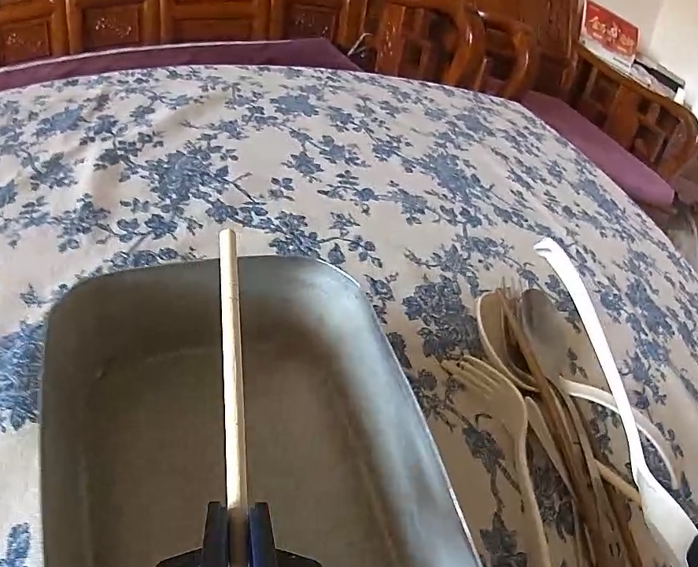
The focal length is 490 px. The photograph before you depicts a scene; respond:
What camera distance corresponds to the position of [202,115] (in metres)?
0.43

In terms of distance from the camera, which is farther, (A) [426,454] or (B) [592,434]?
(B) [592,434]

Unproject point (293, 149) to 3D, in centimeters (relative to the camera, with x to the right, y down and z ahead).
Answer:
(-4.3, -11.5, 40.1)

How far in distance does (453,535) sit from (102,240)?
25.0 centimetres

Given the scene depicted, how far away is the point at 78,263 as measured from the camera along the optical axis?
0.813ft

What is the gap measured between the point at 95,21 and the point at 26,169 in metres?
0.90

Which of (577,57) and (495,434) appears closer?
(495,434)

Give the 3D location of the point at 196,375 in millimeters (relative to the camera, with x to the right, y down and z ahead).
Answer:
(-68, 41, 207)

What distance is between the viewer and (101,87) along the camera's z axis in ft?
1.52

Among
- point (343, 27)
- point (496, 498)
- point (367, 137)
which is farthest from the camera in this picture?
point (343, 27)

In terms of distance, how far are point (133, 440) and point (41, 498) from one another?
0.243 feet

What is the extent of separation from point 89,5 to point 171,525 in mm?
1207

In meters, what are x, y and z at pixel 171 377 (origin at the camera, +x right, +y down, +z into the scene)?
(-0.079, 0.041, 0.203)

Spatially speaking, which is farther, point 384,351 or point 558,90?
point 558,90

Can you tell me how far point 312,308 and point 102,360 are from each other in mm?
96

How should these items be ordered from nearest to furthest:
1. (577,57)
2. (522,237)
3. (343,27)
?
(522,237)
(343,27)
(577,57)

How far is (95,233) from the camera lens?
0.27 meters

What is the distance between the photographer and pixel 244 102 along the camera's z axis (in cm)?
47.1

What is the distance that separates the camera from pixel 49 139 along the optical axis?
0.36 metres

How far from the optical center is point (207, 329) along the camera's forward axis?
21.0cm

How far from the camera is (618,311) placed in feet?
1.16

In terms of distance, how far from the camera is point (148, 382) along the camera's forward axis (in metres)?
0.20

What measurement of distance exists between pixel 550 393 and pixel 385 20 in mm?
974
